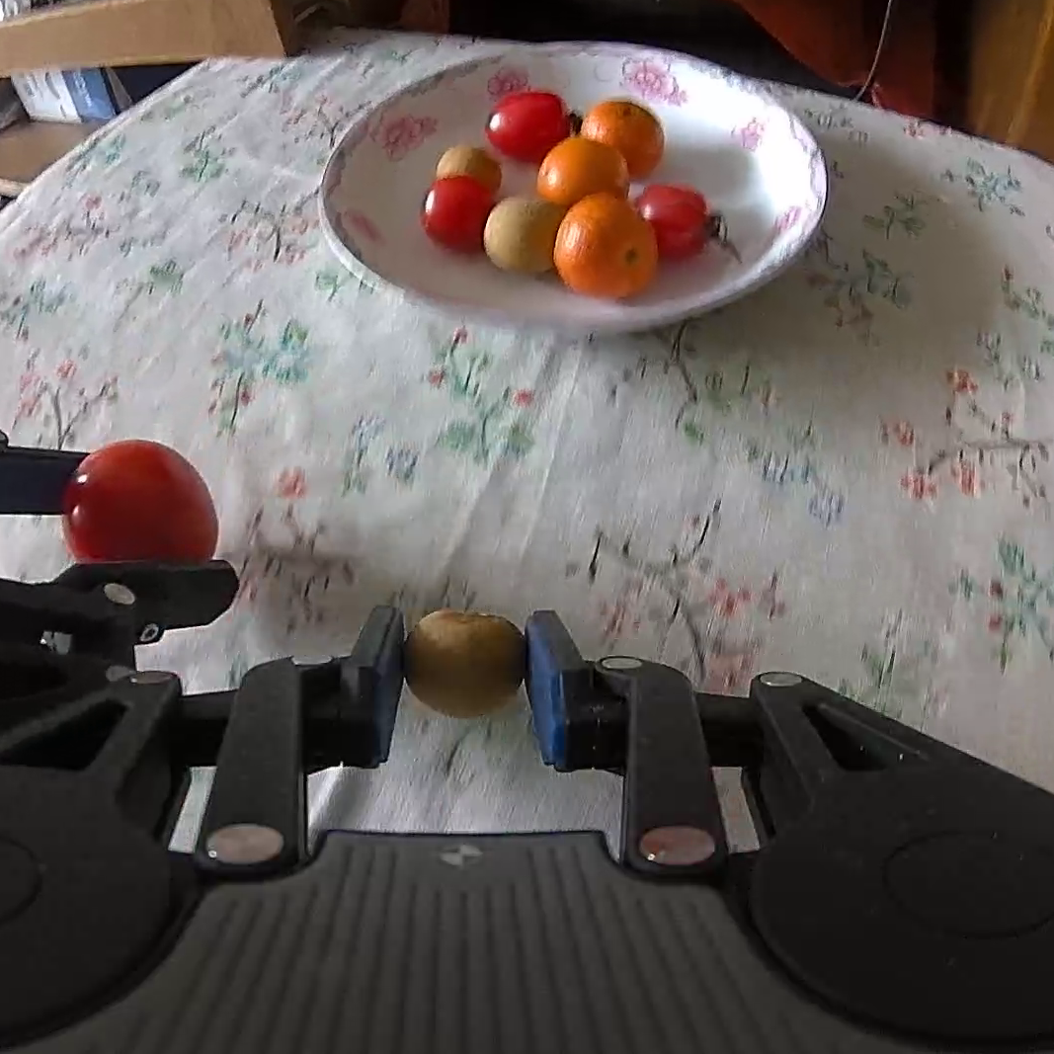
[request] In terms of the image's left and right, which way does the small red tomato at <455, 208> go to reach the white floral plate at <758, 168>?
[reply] right
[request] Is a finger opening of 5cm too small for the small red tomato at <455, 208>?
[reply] no
